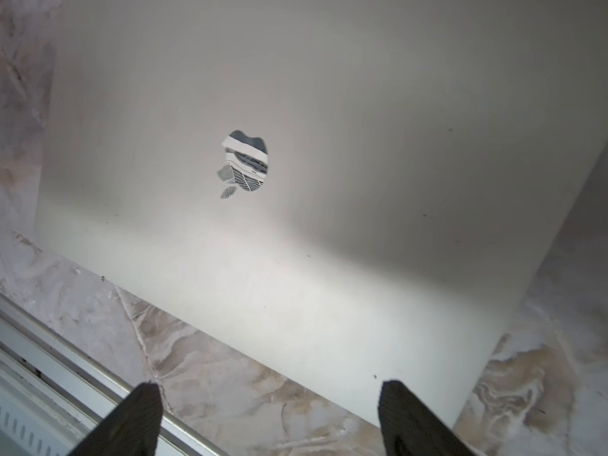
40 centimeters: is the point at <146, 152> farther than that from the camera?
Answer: no
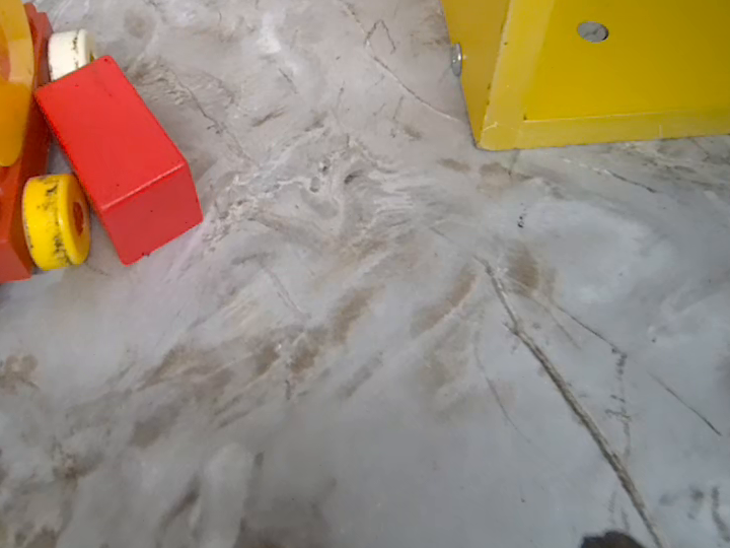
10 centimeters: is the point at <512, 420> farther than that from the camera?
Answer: yes
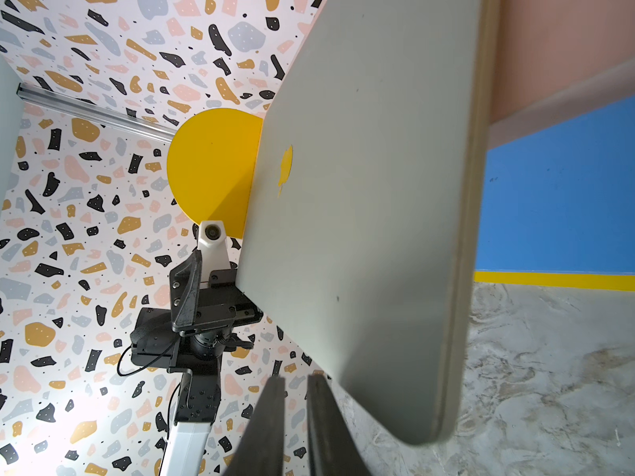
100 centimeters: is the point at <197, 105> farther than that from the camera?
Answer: no
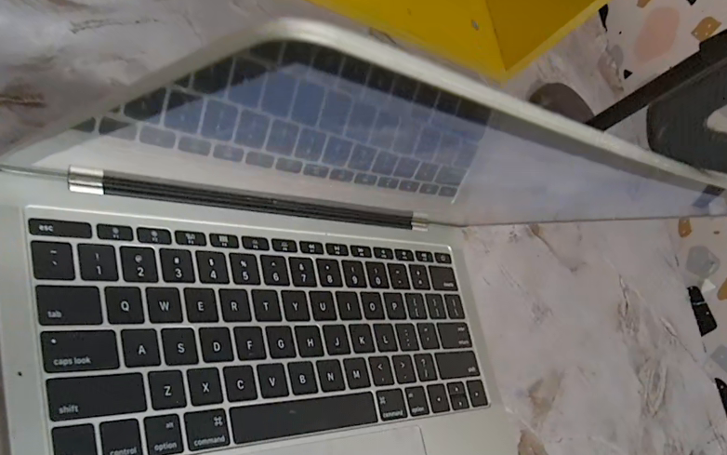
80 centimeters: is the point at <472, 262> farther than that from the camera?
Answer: no
